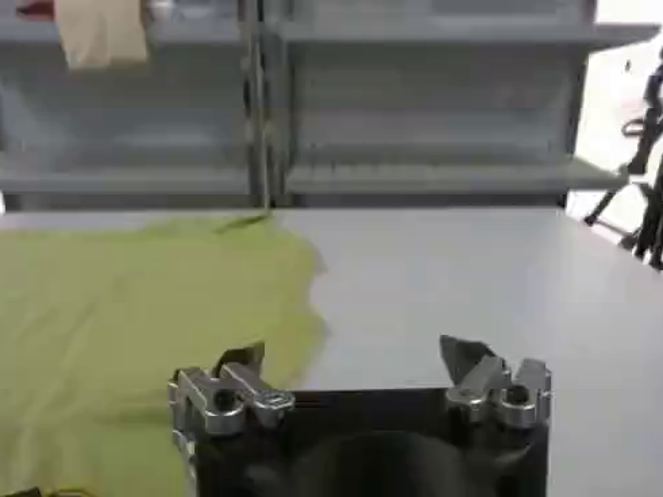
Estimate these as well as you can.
Query: Now find how far point (242, 237) is from the shirt located at (85, 326).
Result: 179 millimetres
Query: how far apart point (177, 305) and point (151, 397)
Result: 103 millimetres
Query: Is point (177, 305) at less than 700 millimetres from the camera? True or false?
Result: True
Query: From where this photo was taken, how far away is point (151, 397)?
Result: 296 millimetres
Query: is the shirt located at (85, 326) closer than 160 millimetres to the camera
True or false?
Result: False
Query: What distance is point (299, 350) from the camera at?
Result: 339 millimetres
